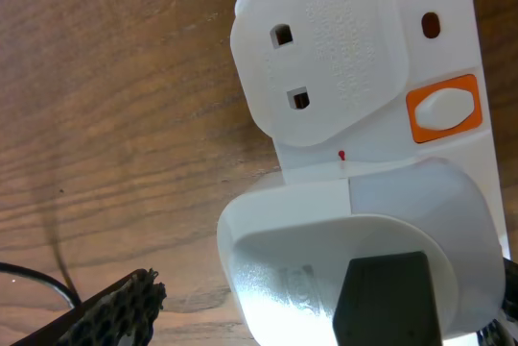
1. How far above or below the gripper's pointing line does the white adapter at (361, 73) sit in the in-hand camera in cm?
Up by 6.0 centimetres.
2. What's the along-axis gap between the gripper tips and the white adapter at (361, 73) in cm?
1.8 centimetres.
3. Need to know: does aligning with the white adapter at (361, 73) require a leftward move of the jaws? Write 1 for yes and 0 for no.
0
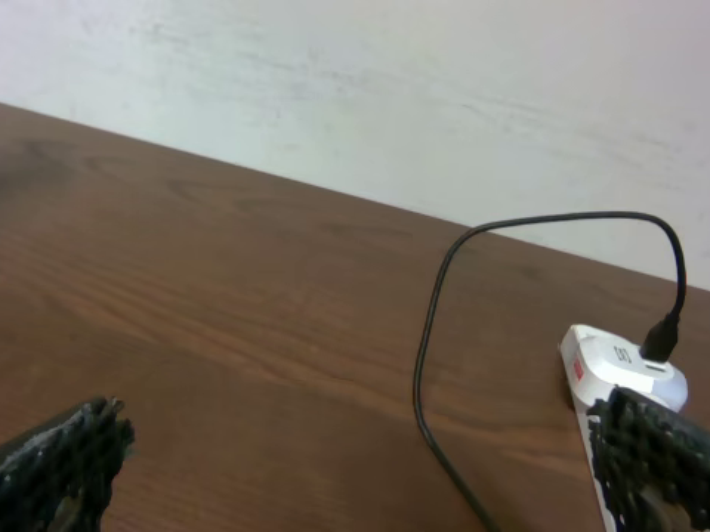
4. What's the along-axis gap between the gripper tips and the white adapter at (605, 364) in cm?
19.4 centimetres.
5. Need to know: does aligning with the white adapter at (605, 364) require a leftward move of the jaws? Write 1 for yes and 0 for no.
0
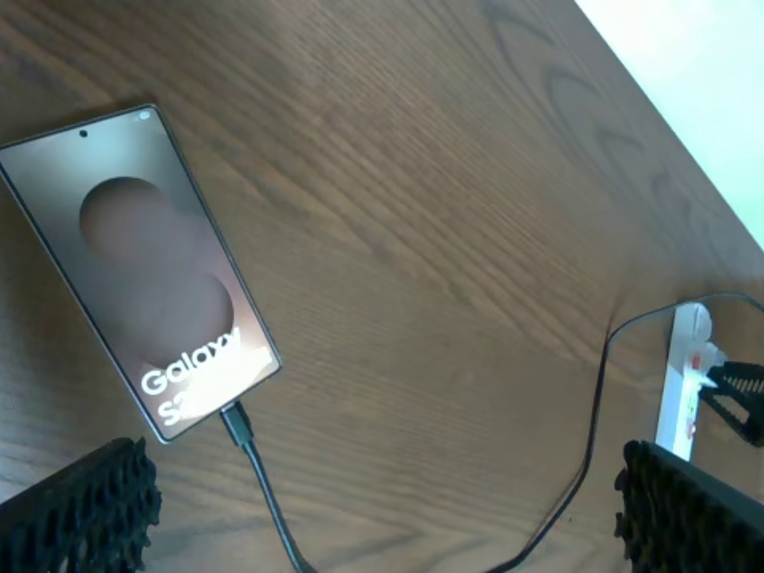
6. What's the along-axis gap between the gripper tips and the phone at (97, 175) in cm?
17.5 centimetres.
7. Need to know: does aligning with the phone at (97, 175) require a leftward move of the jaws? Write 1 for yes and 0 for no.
1
